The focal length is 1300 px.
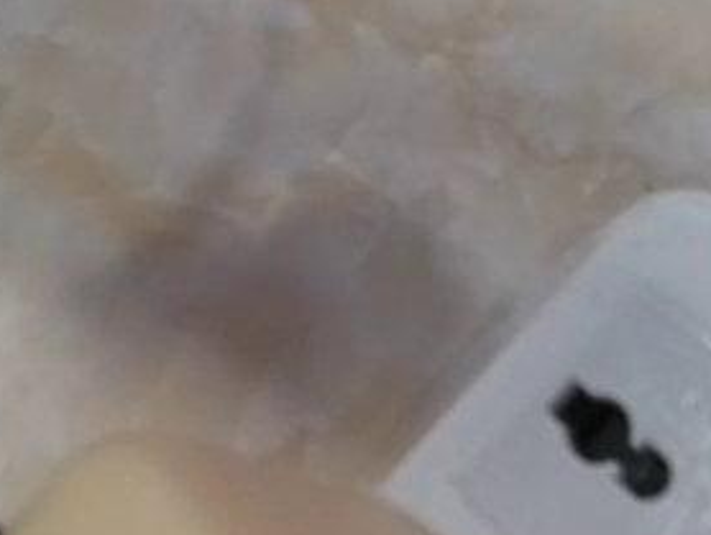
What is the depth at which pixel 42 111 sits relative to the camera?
0.24 m

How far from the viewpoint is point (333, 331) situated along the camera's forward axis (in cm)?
20.3

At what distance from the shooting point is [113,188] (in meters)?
0.23

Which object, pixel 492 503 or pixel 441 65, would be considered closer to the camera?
pixel 492 503

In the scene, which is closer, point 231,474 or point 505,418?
point 231,474

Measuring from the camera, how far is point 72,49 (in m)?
0.24

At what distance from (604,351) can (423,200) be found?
0.06 m

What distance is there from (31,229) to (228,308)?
46 mm

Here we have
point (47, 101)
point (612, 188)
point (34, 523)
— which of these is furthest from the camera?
point (47, 101)

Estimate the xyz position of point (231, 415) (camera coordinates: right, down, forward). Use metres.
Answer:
(-0.020, 0.024, 0.206)

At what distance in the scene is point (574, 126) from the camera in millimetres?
196

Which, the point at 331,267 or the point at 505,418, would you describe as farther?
the point at 331,267

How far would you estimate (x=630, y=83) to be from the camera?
0.19 metres

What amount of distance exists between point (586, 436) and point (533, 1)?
0.08 metres

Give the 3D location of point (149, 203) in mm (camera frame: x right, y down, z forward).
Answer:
(-36, -11, 224)

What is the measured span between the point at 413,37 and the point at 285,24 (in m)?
0.03

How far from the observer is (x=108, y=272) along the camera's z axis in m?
0.22

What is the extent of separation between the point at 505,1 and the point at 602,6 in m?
0.02

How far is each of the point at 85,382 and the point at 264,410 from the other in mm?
35

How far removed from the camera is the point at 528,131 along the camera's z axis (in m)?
0.20

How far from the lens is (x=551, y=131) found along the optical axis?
0.20 metres

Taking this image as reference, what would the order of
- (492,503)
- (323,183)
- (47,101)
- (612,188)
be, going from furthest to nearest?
1. (47,101)
2. (323,183)
3. (612,188)
4. (492,503)

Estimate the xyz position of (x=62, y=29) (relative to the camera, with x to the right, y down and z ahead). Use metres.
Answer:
(-0.056, -0.045, 0.244)
